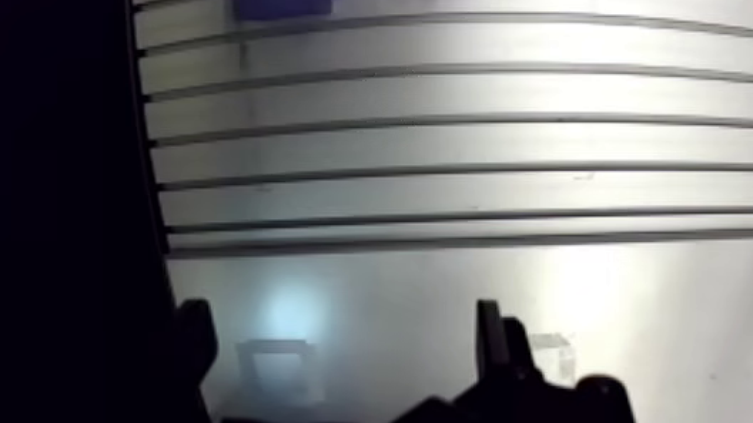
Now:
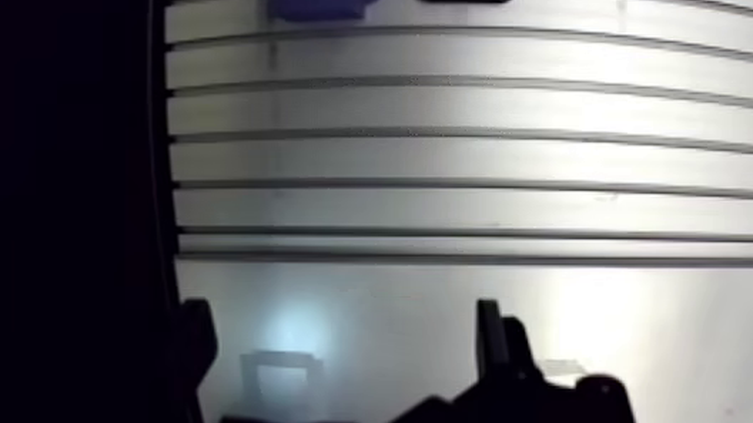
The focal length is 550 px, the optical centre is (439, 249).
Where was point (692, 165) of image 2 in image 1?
[670, 141]
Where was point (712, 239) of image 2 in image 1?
[693, 212]
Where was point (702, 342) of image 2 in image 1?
[686, 312]
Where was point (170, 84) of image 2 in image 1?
[145, 90]
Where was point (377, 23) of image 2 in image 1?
[345, 16]
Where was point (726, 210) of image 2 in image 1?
[706, 183]
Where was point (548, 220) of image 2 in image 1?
[527, 200]
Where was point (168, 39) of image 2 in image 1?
[140, 45]
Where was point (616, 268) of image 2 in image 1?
[597, 245]
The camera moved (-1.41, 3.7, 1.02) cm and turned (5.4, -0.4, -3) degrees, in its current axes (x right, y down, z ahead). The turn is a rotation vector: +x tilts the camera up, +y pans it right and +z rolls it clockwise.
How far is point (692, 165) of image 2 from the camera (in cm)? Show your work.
Match in image 1: (670, 141)
Lens distortion: too large to triangulate
Depth by eye ≈ 52.4 cm
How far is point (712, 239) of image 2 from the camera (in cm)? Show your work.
Match in image 1: (693, 212)
Lens distortion: too large to triangulate
Depth by eye ≈ 54.9 cm
